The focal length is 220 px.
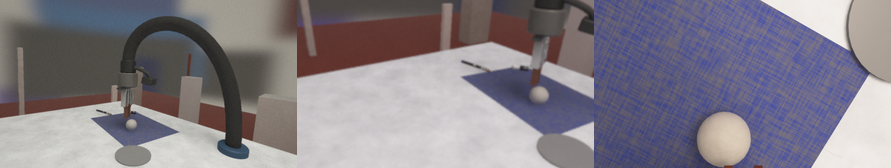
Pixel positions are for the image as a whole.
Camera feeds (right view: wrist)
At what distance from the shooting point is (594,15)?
18.0cm

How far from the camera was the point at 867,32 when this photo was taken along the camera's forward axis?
18.0 cm

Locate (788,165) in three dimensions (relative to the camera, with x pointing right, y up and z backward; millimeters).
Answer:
(43, -75, -200)

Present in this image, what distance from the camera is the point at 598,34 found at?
182mm

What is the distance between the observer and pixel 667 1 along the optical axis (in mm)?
179

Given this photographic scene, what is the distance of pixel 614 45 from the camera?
7.22 inches

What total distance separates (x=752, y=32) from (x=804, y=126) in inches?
3.76

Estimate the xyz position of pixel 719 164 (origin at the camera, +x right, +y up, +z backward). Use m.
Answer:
(-0.017, -0.060, -0.159)

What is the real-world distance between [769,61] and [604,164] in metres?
0.18

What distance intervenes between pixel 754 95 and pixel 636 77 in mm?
104

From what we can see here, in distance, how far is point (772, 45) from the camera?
0.605ft

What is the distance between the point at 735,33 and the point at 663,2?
65 millimetres

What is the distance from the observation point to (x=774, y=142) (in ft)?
0.65

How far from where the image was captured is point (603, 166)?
199mm
